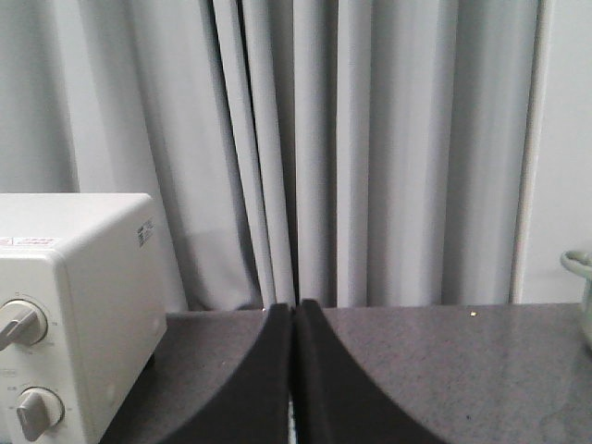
What's nearer the camera in this picture, the spot at (186, 425) or the spot at (175, 398)? spot at (186, 425)
what is distance of the spot at (106, 255) to the camera
Give it in meters. Number only. 0.411
Can you measure the spot at (132, 53) to the spot at (175, 398), in meters? Number only. 0.437
